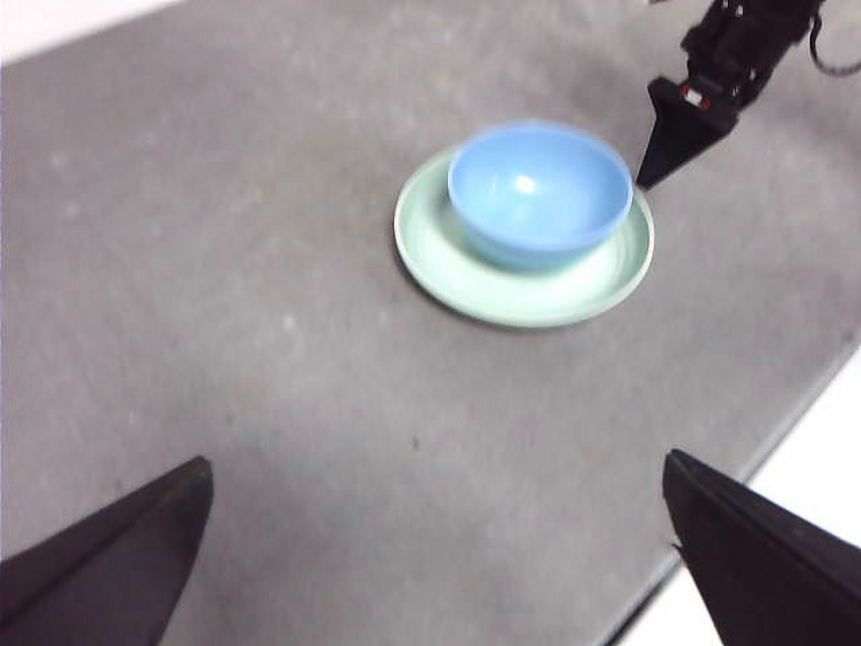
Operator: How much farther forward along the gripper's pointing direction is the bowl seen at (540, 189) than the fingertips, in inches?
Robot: 16.1 in
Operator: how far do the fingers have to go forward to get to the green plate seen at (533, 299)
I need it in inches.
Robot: 12.8 in
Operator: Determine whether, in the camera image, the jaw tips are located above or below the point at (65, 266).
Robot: Below
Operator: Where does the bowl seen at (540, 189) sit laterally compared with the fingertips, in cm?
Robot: Right 8.1 cm
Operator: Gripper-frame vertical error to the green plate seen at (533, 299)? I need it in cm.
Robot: Down 7.0 cm
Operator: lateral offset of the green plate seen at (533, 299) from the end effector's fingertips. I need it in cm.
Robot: Right 6.7 cm
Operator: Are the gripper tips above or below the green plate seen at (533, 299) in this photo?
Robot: Below
